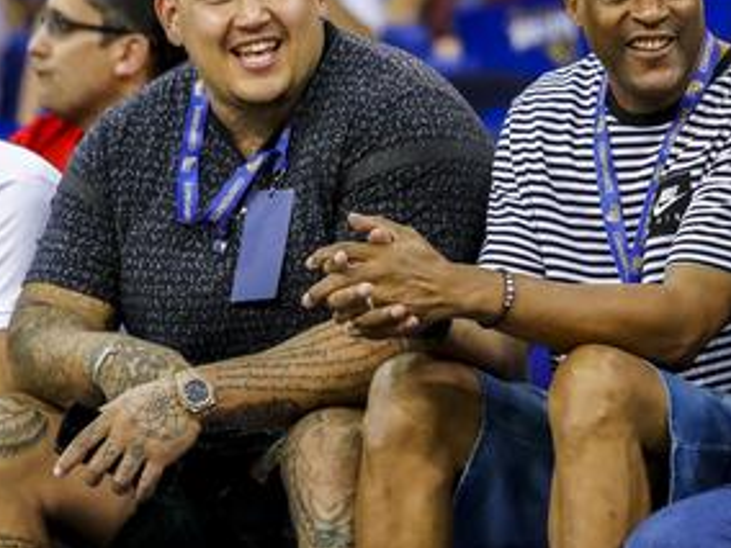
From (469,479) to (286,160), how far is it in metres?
1.18

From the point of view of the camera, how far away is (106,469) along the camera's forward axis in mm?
9324

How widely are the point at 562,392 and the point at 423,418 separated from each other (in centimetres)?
32

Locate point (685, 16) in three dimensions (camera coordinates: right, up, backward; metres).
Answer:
(0.54, 0.43, -9.51)

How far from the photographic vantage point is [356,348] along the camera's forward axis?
950 centimetres

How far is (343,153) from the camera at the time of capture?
999cm

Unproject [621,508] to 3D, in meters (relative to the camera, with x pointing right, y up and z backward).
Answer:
(0.39, -0.36, -8.66)

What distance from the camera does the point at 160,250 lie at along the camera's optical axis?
33.4 feet

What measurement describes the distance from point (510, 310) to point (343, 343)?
2.25ft

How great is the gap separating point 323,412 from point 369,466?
47cm

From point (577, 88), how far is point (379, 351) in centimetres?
72

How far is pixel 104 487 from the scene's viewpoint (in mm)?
9911

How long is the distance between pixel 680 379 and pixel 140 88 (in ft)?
8.27

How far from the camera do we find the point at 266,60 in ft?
32.8

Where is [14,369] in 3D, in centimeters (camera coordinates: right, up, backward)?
(-63, -17, -1008)

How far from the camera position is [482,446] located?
9.13m

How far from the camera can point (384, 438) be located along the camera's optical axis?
8.94 m

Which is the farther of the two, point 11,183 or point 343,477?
point 11,183

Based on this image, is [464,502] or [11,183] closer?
[464,502]

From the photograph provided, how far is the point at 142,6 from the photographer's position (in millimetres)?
12367
